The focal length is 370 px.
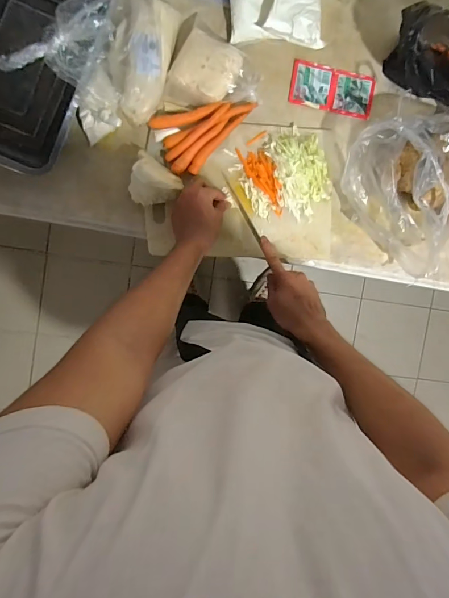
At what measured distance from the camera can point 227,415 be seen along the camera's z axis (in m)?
0.31

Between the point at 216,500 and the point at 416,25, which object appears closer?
the point at 216,500

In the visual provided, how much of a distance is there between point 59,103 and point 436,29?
669mm

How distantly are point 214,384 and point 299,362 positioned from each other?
114 mm

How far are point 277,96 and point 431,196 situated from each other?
32.7 centimetres

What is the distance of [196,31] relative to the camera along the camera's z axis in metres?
0.57

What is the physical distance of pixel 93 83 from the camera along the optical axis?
21.97 inches

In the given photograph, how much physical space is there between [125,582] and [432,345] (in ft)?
4.97

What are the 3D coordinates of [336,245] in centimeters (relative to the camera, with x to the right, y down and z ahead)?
(21.4, -10.5, 67.4)

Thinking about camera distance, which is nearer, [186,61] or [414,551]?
[414,551]

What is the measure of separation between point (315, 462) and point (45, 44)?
0.63m

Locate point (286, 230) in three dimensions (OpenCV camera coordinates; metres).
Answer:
(0.117, -0.131, 0.662)

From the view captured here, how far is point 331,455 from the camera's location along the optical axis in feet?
0.93

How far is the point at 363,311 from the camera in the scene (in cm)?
141.0

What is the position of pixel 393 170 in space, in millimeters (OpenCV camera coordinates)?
(286, -219, 579)

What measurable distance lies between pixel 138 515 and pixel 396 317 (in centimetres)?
140.5

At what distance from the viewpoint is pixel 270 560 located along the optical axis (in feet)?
0.64

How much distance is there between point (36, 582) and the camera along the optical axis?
0.590 feet

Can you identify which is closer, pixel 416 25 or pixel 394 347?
pixel 416 25

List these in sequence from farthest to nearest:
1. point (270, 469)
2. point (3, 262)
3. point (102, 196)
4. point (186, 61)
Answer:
point (3, 262) > point (102, 196) > point (186, 61) > point (270, 469)

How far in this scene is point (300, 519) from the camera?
21.7 centimetres

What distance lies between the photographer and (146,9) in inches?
21.43

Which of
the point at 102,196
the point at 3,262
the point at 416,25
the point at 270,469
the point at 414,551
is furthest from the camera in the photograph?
the point at 3,262
